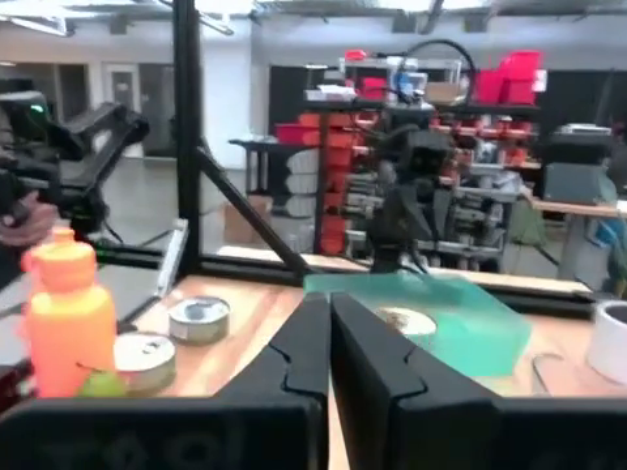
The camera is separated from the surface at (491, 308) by 59.6cm.
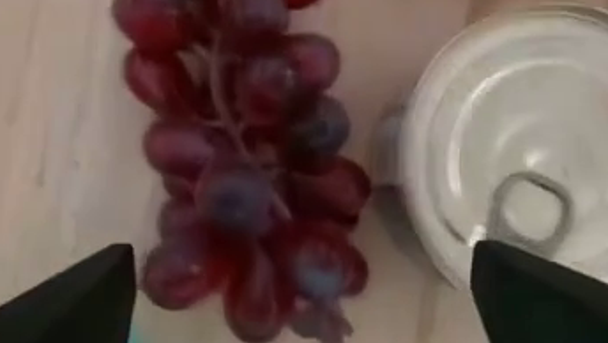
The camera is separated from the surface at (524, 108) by 15.5cm.
